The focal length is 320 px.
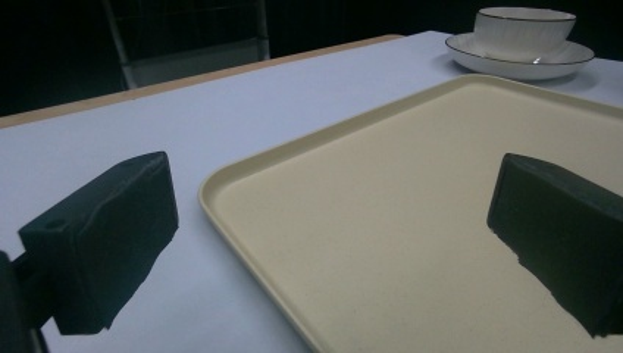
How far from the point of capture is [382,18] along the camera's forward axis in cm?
139.2

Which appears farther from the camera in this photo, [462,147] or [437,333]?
[462,147]

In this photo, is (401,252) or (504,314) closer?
(504,314)

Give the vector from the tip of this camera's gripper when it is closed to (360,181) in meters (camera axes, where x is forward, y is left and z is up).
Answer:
(0.122, -0.027, 0.002)

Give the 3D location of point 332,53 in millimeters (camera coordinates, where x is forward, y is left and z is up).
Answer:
(528, -38, 203)

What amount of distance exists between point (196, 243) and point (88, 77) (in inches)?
62.05

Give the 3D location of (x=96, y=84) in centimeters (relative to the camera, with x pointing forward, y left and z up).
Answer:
(141.5, 95.8, 40.9)

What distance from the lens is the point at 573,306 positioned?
2.77 inches

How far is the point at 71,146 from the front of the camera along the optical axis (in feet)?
0.92

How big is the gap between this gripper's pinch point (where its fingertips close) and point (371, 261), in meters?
0.08

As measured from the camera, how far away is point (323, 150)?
0.27m

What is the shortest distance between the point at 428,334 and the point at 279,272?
0.251 ft

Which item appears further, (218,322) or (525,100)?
(525,100)

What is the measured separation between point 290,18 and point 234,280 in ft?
5.84

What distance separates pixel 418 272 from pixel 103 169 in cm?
24.3

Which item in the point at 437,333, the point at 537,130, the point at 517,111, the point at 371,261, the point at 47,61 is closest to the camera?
the point at 437,333

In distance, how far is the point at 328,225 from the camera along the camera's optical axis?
0.648 feet

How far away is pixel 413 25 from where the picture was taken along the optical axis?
1.25 meters

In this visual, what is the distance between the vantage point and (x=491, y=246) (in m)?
0.18

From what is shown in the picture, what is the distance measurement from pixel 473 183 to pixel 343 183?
96mm

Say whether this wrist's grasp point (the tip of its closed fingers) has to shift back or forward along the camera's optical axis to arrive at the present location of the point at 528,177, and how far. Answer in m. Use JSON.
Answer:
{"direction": "back", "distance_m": 0.032}

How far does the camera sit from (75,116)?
0.33 m

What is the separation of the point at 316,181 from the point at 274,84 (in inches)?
8.69

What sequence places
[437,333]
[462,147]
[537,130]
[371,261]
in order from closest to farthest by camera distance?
[437,333] → [371,261] → [462,147] → [537,130]

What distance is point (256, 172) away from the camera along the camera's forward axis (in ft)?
0.80

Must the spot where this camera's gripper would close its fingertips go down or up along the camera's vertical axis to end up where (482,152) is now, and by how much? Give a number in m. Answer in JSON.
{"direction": "up", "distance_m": 0.027}

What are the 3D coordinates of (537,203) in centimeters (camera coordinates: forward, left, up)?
(7.8, -5.6, -0.7)
